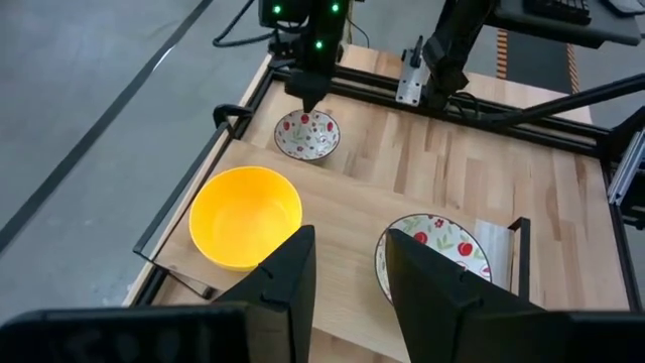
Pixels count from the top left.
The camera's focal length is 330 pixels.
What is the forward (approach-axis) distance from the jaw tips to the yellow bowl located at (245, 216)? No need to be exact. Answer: 28 cm
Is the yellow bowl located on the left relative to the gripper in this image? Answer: yes
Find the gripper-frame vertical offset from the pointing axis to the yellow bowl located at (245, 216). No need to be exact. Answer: 12 cm down
